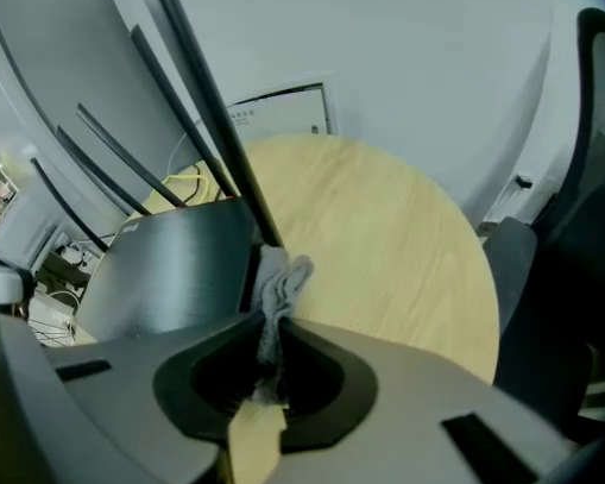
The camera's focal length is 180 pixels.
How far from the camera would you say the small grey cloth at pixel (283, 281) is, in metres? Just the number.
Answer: 0.119
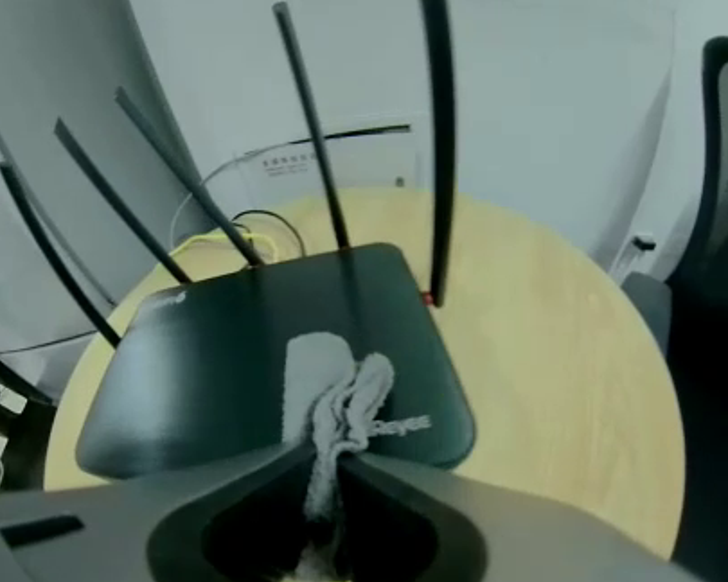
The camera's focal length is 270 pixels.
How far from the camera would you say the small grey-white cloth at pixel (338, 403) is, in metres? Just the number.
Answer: 0.111
